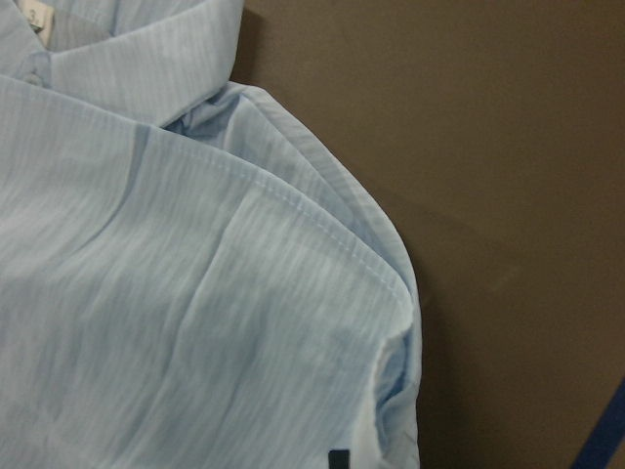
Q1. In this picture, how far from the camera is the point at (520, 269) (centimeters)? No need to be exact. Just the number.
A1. 17

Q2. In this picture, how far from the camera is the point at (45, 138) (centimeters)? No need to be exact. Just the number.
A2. 22

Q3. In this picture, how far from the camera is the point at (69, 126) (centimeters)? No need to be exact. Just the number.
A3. 22

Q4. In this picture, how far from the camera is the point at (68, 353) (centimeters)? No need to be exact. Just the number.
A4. 19

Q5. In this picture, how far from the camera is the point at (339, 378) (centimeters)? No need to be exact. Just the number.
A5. 17

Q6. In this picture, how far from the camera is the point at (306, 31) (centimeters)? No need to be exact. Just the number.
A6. 19

